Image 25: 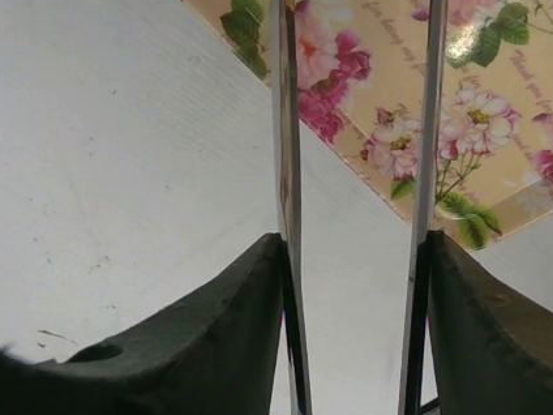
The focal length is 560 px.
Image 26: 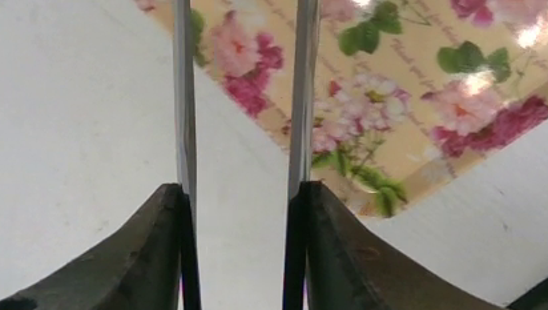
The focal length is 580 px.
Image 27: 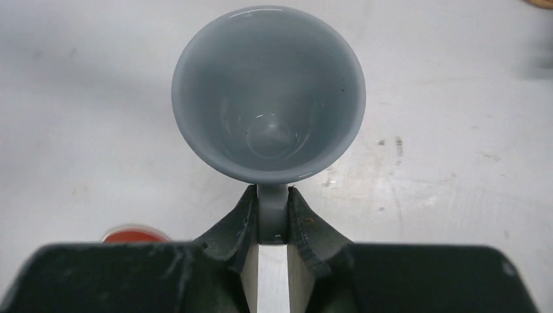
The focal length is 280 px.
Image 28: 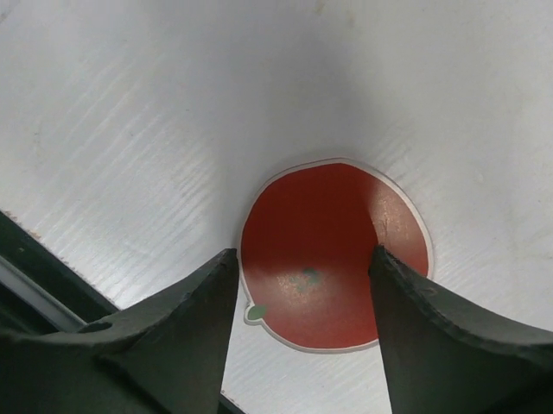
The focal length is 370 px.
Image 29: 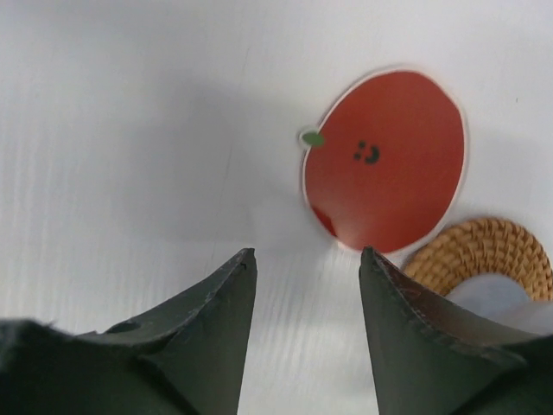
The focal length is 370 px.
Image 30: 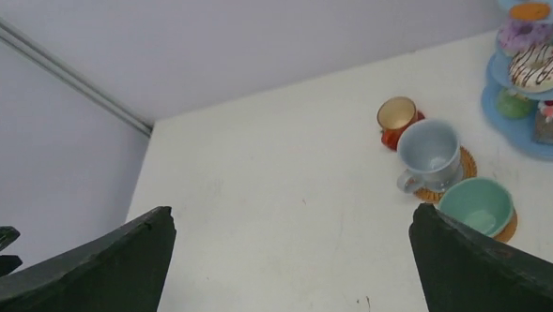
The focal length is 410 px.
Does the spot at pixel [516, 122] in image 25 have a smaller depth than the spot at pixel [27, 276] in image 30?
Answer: no
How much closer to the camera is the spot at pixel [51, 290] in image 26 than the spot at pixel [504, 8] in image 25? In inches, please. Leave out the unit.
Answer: 5.0
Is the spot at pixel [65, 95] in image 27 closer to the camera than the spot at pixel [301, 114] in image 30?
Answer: yes
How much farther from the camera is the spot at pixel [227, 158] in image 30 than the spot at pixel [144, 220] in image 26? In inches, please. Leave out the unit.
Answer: 30.9
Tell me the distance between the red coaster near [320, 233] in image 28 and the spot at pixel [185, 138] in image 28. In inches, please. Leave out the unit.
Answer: 2.4
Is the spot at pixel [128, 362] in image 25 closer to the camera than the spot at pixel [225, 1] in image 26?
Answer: yes
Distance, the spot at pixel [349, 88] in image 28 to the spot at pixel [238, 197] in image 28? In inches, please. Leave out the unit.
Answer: 2.3
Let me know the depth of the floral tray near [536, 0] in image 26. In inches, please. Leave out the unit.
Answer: 10.8
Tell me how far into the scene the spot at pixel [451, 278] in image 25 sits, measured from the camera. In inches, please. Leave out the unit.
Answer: 4.2
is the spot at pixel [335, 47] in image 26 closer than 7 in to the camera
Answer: no
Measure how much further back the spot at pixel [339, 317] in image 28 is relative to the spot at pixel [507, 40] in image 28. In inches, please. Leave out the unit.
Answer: 1.4
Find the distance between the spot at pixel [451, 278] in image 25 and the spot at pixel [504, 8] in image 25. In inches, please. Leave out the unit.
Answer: 5.9
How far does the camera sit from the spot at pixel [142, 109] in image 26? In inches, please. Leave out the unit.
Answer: 14.4
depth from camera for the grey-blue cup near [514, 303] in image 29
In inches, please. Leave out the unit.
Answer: 6.7
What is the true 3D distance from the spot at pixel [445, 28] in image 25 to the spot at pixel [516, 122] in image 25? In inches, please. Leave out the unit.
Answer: 2.2
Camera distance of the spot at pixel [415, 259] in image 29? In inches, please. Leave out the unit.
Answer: 6.8
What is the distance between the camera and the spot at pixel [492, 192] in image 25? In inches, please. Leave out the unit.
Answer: 10.5
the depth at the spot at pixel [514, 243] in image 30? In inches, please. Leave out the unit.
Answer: 20.8
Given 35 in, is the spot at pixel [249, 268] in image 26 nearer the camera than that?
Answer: yes
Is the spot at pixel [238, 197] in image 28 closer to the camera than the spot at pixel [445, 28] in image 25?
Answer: yes
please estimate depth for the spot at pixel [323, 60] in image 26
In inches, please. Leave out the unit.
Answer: 12.3
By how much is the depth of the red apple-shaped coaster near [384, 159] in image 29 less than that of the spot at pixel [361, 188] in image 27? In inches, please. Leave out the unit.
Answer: 3.9
